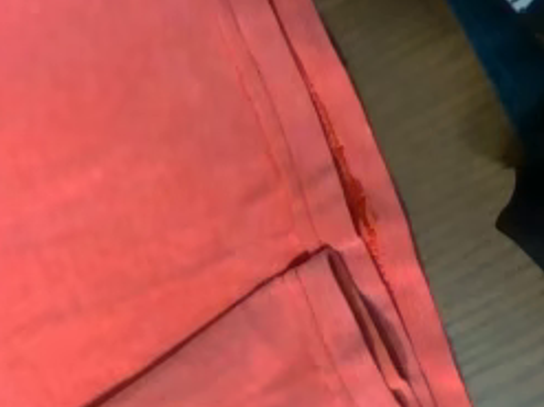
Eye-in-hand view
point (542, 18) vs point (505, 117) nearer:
point (542, 18)
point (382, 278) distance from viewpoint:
24.0 centimetres
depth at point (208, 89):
24.3 centimetres
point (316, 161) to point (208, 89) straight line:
4.3 centimetres
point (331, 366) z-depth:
24.3 centimetres
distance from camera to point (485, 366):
23.6 centimetres
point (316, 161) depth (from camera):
24.0 centimetres
